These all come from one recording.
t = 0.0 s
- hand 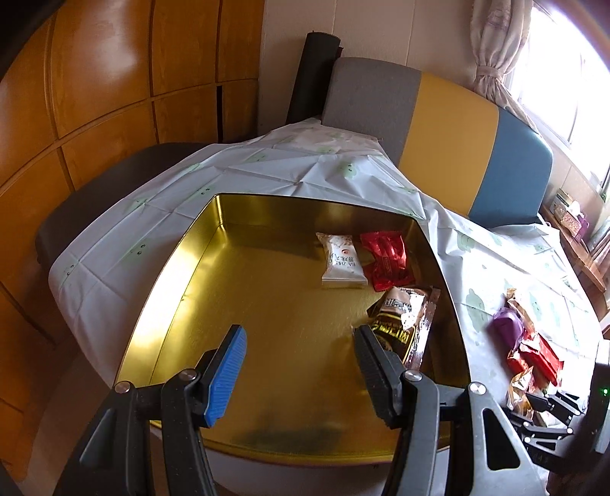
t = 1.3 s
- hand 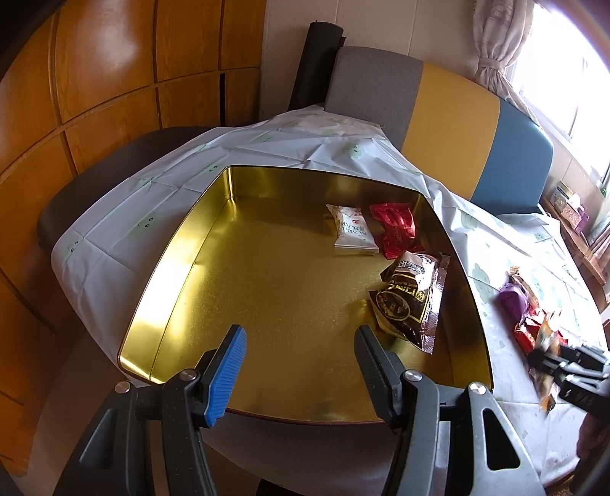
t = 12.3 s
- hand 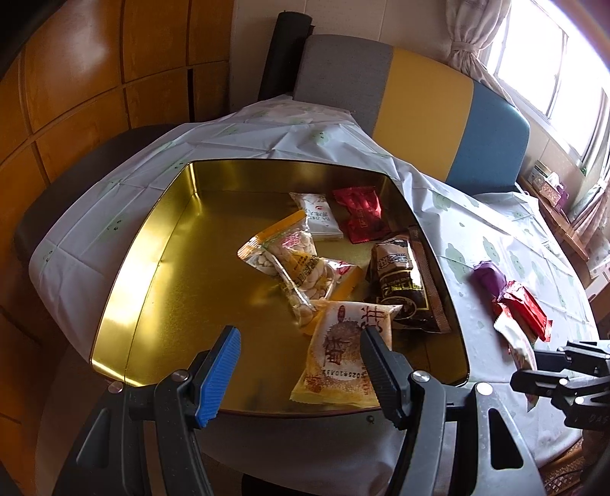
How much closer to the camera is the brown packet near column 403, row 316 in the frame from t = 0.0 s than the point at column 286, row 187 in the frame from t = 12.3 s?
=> 12.2 centimetres
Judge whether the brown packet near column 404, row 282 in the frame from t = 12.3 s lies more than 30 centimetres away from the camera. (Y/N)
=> N
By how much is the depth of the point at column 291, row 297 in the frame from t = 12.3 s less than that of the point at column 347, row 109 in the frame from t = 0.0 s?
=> 62.3 centimetres
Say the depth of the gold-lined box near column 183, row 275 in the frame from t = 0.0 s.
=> 23.5 centimetres
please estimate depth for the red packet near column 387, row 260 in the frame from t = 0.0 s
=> 25.3 centimetres
